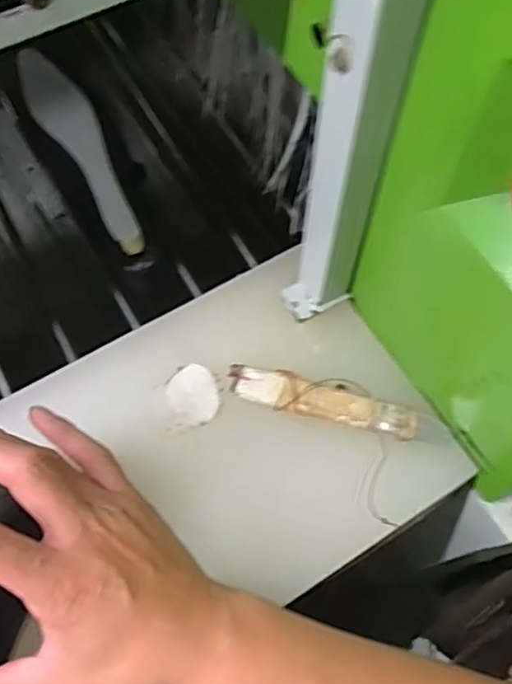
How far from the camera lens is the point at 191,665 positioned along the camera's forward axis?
11.54 inches

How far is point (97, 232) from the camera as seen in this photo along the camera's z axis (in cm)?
57.6

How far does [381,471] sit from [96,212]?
0.347 m

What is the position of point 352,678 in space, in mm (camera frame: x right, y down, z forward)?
(49, 171, 302)

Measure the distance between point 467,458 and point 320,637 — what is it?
193mm

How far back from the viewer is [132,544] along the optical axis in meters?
0.310

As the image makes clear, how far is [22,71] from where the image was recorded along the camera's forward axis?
1.879ft

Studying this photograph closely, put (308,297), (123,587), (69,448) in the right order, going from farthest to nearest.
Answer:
(308,297)
(69,448)
(123,587)

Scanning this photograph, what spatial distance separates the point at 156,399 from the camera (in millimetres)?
461

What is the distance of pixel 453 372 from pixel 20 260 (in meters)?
0.446

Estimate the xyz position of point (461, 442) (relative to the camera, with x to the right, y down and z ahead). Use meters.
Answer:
(0.153, 0.075, 0.446)

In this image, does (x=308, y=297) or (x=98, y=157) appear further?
(x=98, y=157)

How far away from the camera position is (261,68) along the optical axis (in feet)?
1.602

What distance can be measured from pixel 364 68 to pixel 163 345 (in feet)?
0.886

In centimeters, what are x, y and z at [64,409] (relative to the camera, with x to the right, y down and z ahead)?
(-14.0, 5.0, 43.9)

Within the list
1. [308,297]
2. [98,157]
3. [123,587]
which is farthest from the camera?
[98,157]

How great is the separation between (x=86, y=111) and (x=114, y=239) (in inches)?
5.13

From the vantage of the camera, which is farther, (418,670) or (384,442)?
(384,442)

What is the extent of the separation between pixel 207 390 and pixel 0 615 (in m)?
0.207

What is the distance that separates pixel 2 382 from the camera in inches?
21.15

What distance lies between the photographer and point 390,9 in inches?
10.16

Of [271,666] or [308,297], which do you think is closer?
[271,666]

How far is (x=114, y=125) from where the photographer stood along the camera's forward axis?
0.578 m
